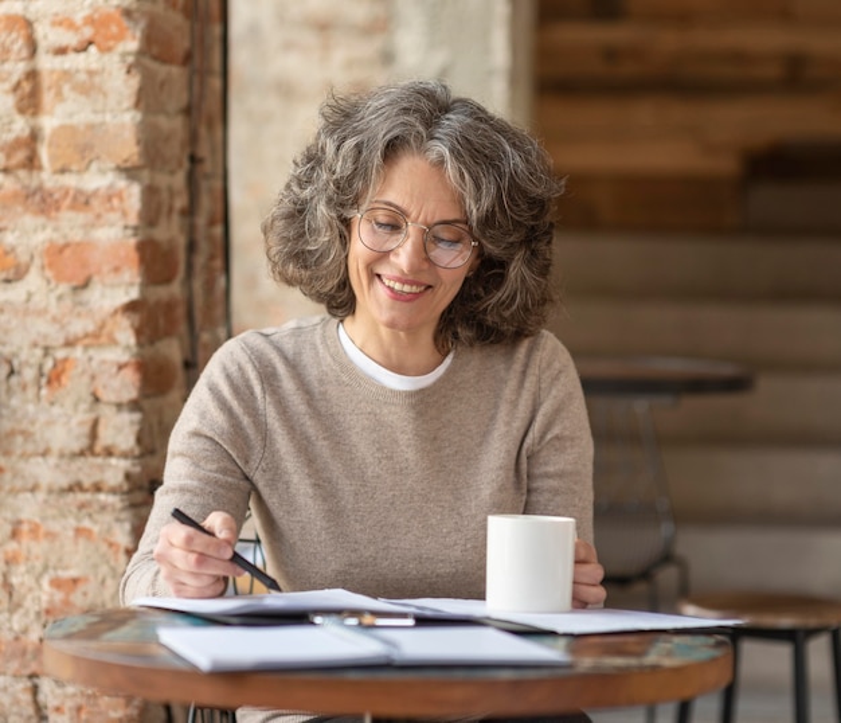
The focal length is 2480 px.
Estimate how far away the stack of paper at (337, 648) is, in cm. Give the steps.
Opposite edges: (172, 651), (539, 643)
Actual size ≈ 32.5 cm
Size in the image = √((539 - 172)² + (651 - 643)²) = 367 px
Distance = focal length · actual size / size in the image = 2480 · 32.5 / 367 = 219.6 cm
